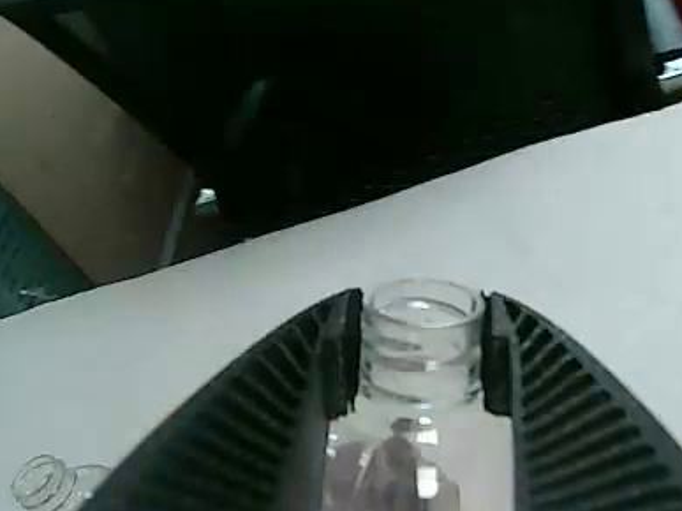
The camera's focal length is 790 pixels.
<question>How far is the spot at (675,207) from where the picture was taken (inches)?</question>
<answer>17.2 in</answer>
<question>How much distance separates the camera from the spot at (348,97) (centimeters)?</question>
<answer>70.1 cm</answer>
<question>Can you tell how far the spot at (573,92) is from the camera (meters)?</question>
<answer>0.690 m</answer>
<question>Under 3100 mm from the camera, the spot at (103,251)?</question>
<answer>yes</answer>
